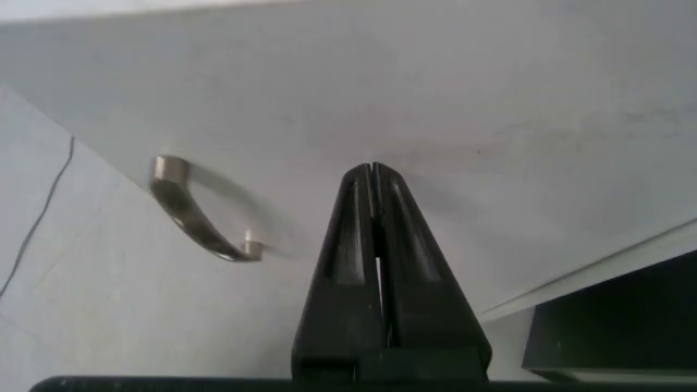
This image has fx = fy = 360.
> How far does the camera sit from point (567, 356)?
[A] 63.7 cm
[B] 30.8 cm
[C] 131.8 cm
[A]
